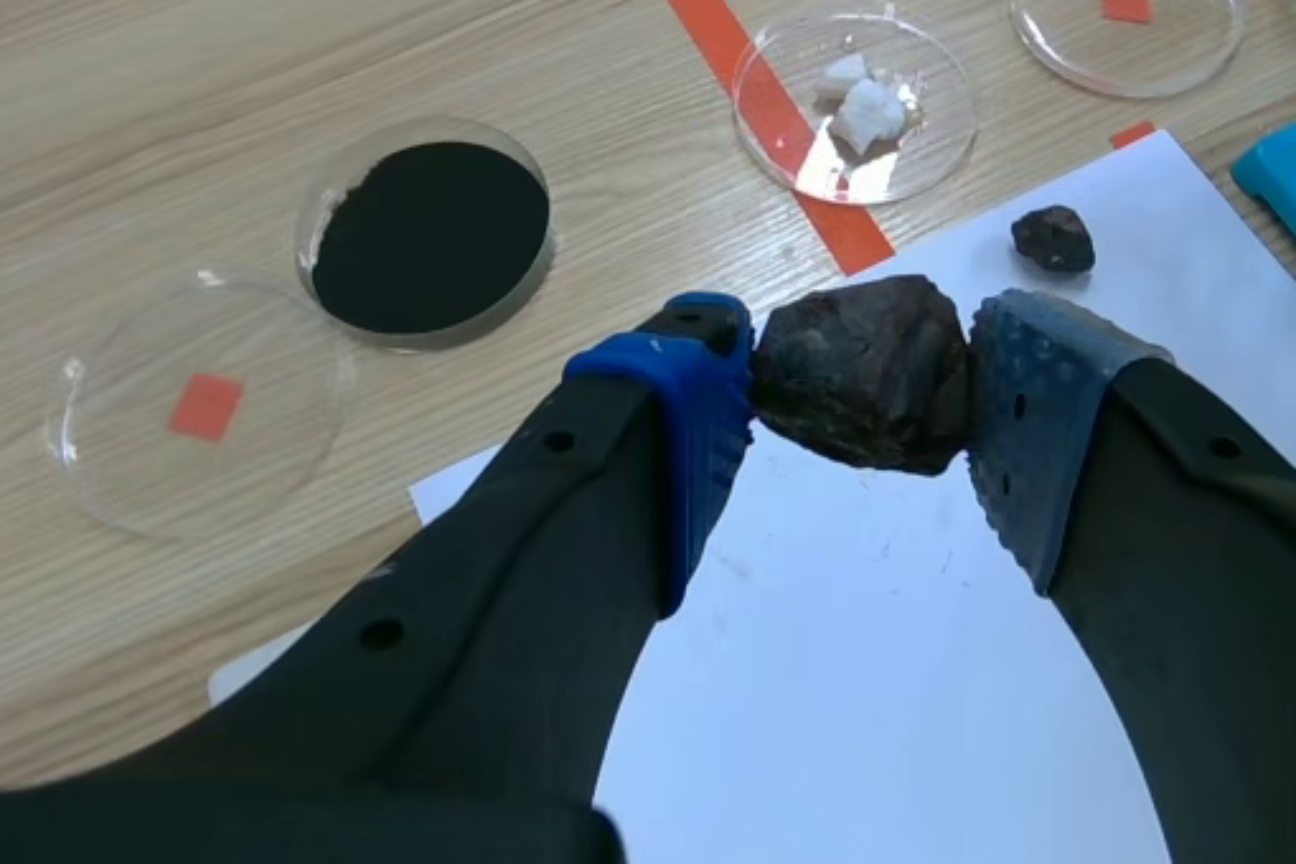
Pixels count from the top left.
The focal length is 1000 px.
the white paper at (x=872, y=745) is the destination; in depth from the camera, the dark mineral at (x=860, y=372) goes farther
Vertical direction in the photo, the dark mineral to the white paper at (x=872, y=745): down.
For horizontal centring in the image, the white paper at (x=872, y=745) has to move to the left.
In order to be centred horizontally, the dark mineral would have to be shifted to the left.
